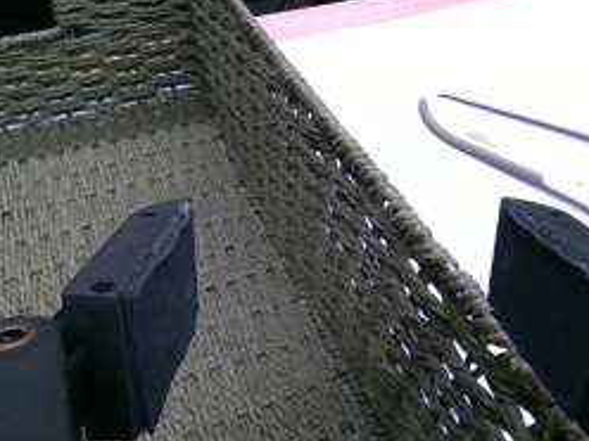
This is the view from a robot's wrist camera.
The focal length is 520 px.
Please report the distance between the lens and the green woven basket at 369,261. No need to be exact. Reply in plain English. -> Depth: 19 cm.
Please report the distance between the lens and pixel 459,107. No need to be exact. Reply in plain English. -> Depth: 41 cm.
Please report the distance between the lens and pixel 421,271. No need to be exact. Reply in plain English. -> Depth: 15 cm.
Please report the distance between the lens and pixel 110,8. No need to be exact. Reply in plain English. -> Depth: 34 cm.
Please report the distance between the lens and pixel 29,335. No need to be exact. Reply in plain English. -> Depth: 7 cm.
